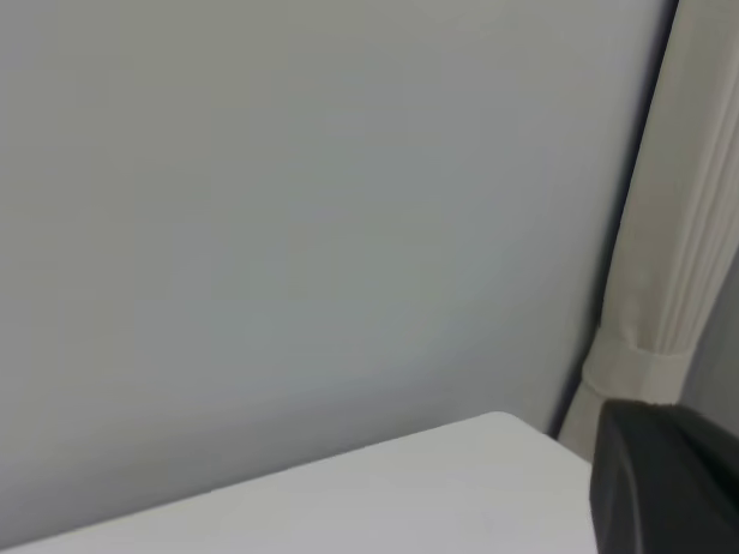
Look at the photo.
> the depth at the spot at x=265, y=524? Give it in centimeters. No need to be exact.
roughly 78cm
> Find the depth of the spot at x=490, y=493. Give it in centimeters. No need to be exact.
roughly 90cm
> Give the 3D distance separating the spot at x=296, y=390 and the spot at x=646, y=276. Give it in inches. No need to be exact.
roughly 25in
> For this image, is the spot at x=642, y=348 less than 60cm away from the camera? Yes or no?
no
